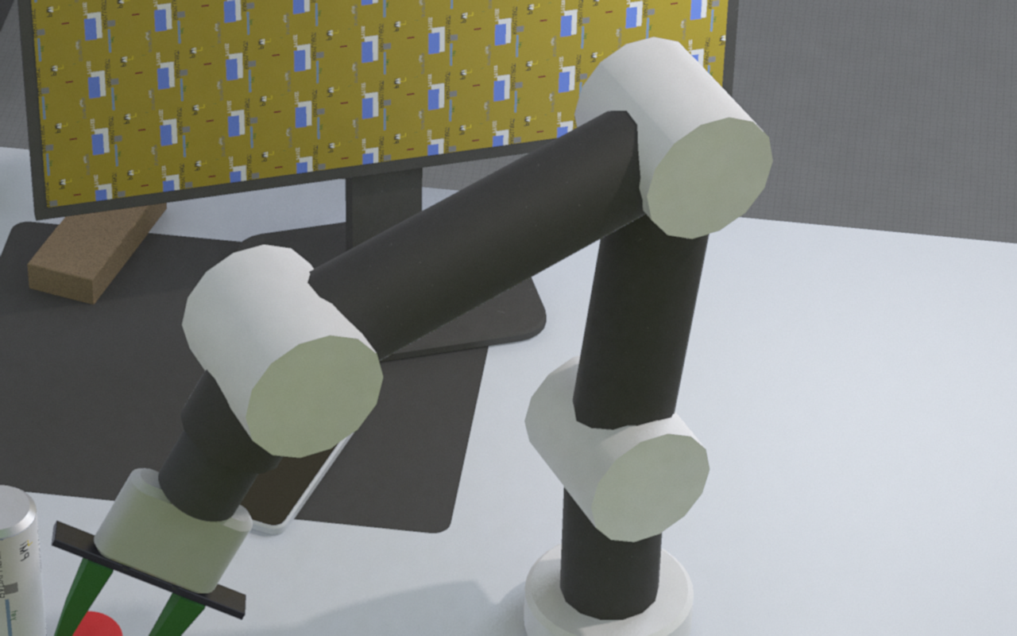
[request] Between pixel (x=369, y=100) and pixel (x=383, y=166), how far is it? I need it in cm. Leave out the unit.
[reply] 6
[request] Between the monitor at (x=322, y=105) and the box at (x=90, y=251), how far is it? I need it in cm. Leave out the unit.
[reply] 25
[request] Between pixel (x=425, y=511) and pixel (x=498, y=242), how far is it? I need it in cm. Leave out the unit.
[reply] 45
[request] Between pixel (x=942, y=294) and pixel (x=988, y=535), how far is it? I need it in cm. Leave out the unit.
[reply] 28
